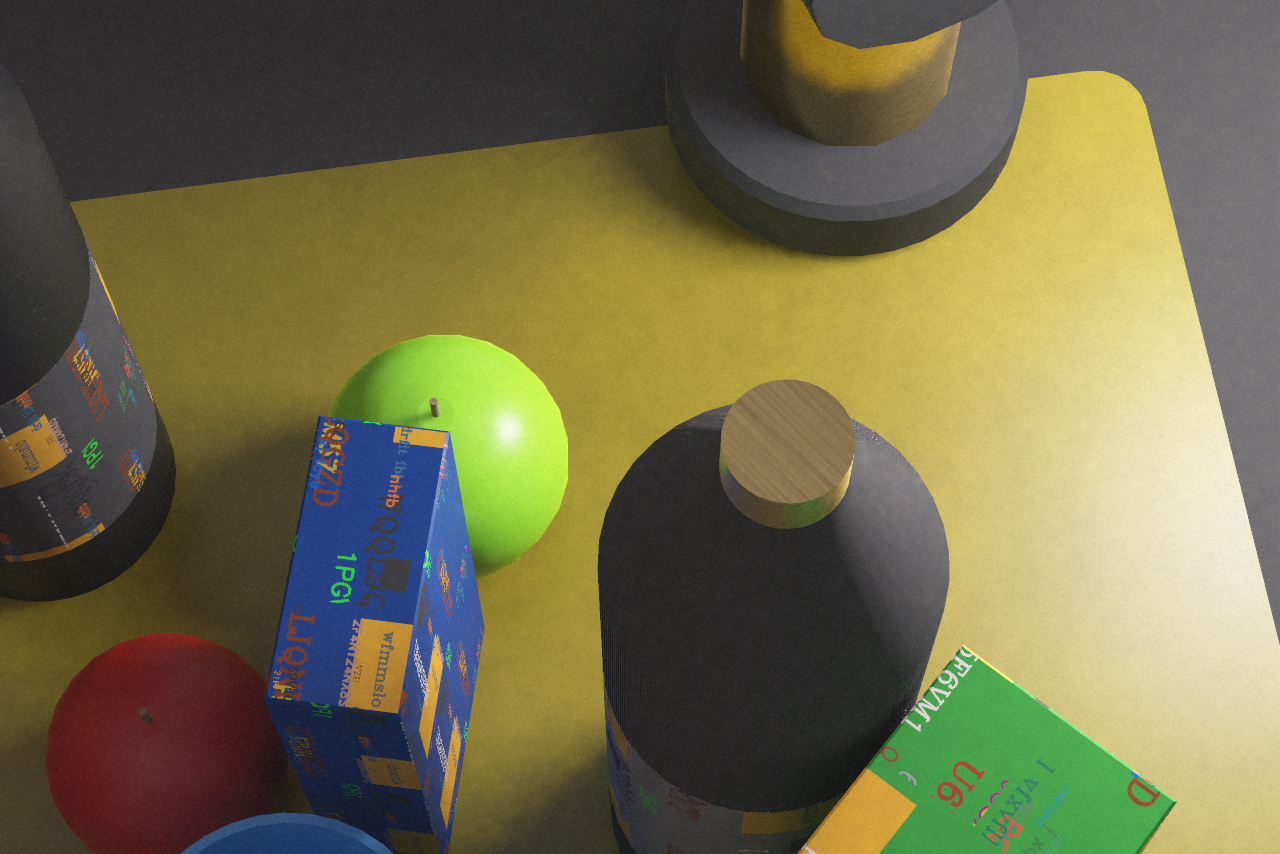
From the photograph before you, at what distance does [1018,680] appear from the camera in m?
0.905

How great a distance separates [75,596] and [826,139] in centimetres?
30.2

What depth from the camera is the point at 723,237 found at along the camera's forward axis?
0.970 metres

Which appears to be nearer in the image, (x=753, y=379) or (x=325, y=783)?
(x=325, y=783)

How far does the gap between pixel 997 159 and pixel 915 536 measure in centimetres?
32.4

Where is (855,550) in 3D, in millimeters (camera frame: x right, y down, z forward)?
(50, 29, 630)

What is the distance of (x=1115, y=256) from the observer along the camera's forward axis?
3.170 feet

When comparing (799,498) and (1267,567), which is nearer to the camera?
(799,498)

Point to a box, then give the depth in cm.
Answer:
(379, 634), 73.0 cm

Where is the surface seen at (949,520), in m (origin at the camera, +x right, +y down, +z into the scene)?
(0.106, 0.032, 0.927)

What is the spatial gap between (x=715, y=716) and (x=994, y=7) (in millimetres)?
394

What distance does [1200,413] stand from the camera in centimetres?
94.2

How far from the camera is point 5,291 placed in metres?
0.730

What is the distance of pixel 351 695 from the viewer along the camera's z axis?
72.4 centimetres

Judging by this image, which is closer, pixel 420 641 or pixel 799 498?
pixel 799 498

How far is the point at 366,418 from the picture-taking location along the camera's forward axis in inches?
34.08

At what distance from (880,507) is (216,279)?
1.287ft

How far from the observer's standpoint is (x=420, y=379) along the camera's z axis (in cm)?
86.7
